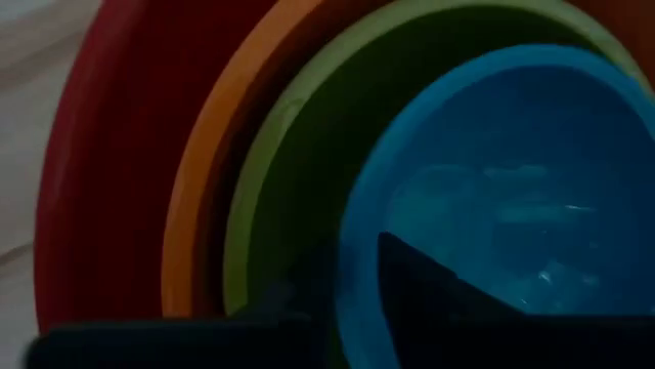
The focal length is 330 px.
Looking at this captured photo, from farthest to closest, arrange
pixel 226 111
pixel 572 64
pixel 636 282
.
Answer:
pixel 636 282 > pixel 572 64 > pixel 226 111

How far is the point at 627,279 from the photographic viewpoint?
14.0 centimetres

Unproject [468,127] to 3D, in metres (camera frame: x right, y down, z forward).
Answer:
(0.052, -0.022, 0.124)

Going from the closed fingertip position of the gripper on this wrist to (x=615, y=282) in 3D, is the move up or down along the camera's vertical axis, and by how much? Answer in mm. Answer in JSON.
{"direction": "down", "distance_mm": 22}

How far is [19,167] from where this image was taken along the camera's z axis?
0.522 ft

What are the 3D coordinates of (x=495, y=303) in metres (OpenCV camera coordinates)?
(0.031, 0.022, 0.061)

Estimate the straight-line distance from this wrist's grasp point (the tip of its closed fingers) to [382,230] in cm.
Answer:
0.9

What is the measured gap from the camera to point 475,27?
117mm

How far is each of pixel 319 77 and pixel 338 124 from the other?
0.018 metres

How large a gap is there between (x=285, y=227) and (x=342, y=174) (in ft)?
0.095

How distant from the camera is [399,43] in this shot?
112mm

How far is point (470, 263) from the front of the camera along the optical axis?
0.139m

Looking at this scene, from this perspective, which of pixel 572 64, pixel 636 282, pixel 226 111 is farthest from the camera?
pixel 636 282

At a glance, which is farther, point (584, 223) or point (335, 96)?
point (584, 223)

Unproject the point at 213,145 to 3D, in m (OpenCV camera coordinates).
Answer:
(-0.033, -0.012, 0.095)

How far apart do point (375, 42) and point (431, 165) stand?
0.049 metres

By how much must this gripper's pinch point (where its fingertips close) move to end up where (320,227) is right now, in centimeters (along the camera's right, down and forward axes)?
(-1.3, -0.4, 1.4)

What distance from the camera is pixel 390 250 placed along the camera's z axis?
0.087m

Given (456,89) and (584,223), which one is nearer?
(456,89)

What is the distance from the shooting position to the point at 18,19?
0.152 metres

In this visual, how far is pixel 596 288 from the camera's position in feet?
0.468

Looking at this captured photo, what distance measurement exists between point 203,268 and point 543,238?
140 millimetres

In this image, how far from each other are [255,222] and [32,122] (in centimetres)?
13.8

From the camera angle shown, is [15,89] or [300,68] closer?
[300,68]

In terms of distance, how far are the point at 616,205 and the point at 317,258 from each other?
14.1 centimetres

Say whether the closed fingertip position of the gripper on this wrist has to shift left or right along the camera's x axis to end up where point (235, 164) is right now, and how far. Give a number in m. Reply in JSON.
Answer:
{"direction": "left", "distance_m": 0.040}

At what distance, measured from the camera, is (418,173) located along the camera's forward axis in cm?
12.5
